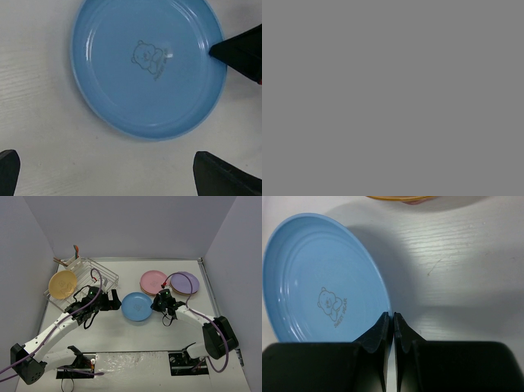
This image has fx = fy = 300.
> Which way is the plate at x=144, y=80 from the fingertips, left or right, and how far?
About 38 mm right, I think.
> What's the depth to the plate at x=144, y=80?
It's 357 mm away.
